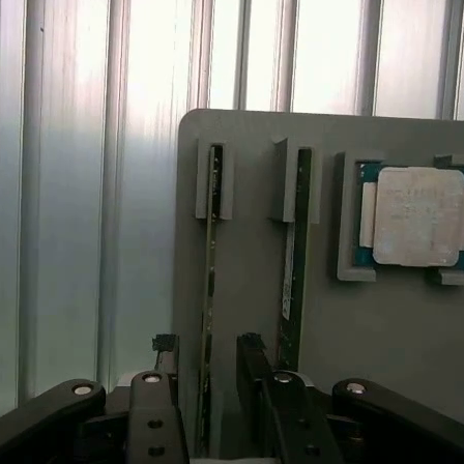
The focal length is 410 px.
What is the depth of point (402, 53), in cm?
19.3
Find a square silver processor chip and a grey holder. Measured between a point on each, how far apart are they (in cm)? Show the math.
Square silver processor chip: pixel (419, 216), depth ≈ 17.7 cm
Grey holder: pixel (252, 278), depth ≈ 19.2 cm
Difference across the image ≈ 7.7 cm
Depth difference = 19.2 − 17.7 = 1.5 cm
Straight-line distance = √(difference across the image² + depth difference²) = √(7.7² + 1.5²) = 7.8 cm
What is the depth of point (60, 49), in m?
0.193
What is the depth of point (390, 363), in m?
0.195
